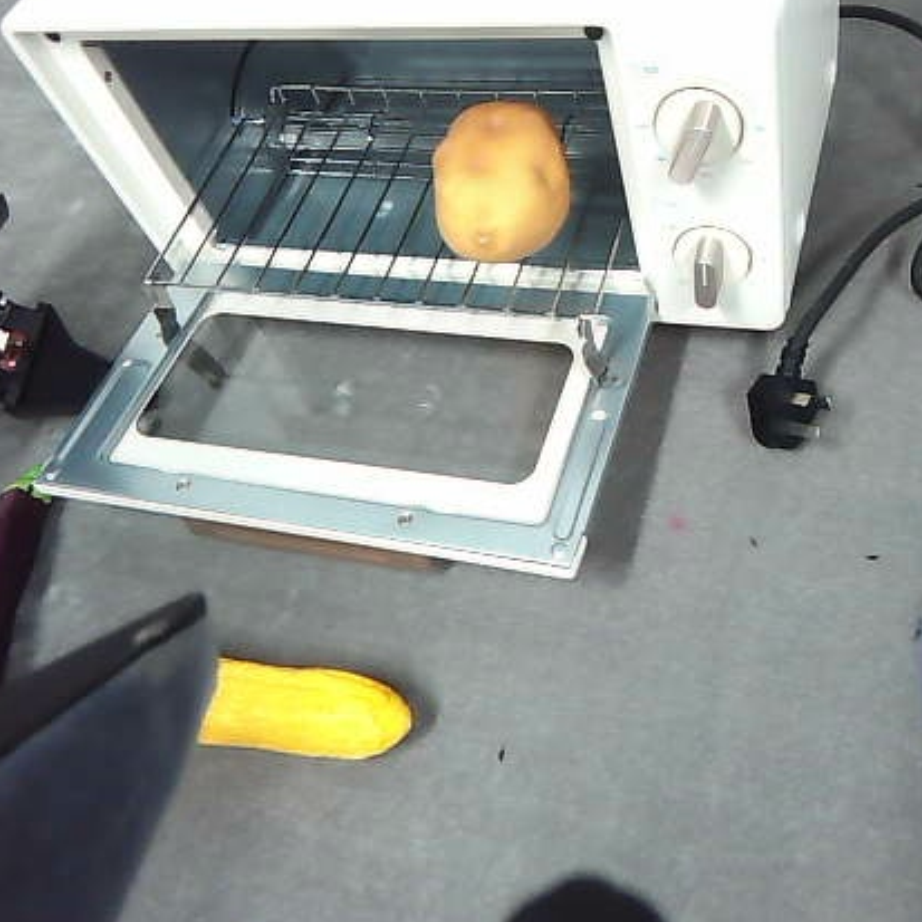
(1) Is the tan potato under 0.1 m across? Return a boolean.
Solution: True
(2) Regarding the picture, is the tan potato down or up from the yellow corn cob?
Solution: Up.
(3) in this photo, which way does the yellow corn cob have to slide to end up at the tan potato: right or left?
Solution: Right.
